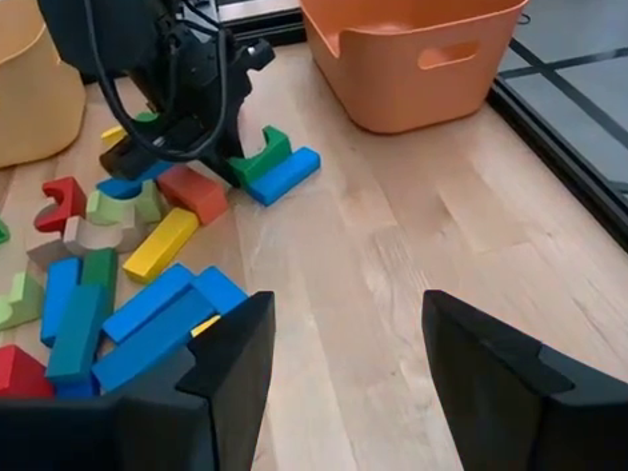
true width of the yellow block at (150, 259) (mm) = 28
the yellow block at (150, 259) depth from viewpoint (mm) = 360
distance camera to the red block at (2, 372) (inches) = 10.0
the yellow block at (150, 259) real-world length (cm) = 7.7
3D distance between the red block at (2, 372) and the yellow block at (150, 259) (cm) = 13.2
